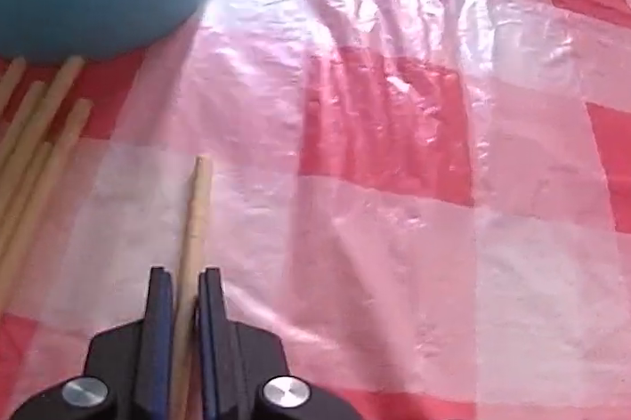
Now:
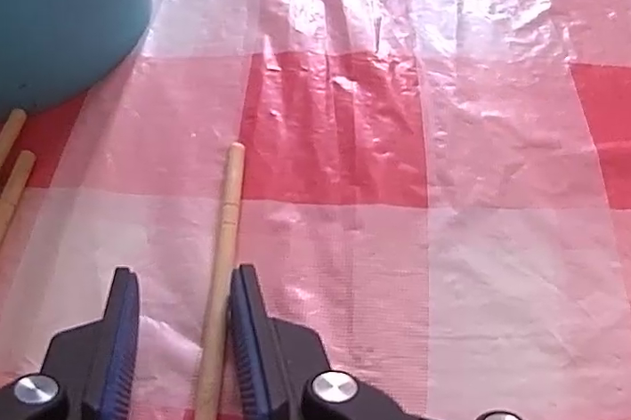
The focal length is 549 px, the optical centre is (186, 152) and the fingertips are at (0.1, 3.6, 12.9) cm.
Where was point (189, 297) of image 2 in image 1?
[265, 265]
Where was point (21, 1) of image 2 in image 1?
out of view
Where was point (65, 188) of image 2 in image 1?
[129, 142]
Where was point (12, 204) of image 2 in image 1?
[66, 152]
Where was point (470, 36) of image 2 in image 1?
[505, 62]
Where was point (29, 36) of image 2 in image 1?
out of view
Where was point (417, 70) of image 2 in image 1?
[462, 84]
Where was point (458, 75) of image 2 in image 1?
[496, 94]
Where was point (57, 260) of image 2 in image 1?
[124, 216]
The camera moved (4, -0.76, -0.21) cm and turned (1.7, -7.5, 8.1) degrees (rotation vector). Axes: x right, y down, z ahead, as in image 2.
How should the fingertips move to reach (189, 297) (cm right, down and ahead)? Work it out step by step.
In image 1: (265, 265)
Lens distortion: small
Without the rotation = (265, 265) rotated by (-1.7, 7.5, -8.1) degrees = (358, 268)
Disparity in x = 358 - 189 = 169 px
Pixels from centre = 358 - 186 = 172 px
Depth = (focal length × move right - pixels from centre × move ahead) / disparity = (549 × 4 - 172 × (-0.21)) / 169 = (2196 - (-36.12)) / 169 = 2232.12 / 169 = 13.2 cm
Right of the camera = (x - centre x) × depth / focal length = (189 - 186) × 13.2 / 549 = 0.1 cm
Down from the camera = (y - centre y) × depth / focal length = (297 - 152) × 13.2 / 549 = 3.5 cm
From the fingertips = (right, down, depth) - fingertips = (0.1, 3.5, 13.2) - (0.1, 3.6, 12.9) = (0.0, -0.1, 0.3) cm
Would closing now pinch that exact spot? yes
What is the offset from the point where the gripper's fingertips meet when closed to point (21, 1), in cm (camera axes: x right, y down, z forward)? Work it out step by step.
In image 1: out of view, so can't triangulate
Depth by eye ≈ 15.0 cm
Right of the camera ≈ -4.8 cm
Down from the camera ≈ -4.4 cm
From the fingertips = (right, down, depth) - fingertips = (-4.8, -4.4, 15.0) - (0.1, 3.6, 12.9) = (-4.9, -8.0, 2.1) cm
Would closing now pinch that exact spot? no
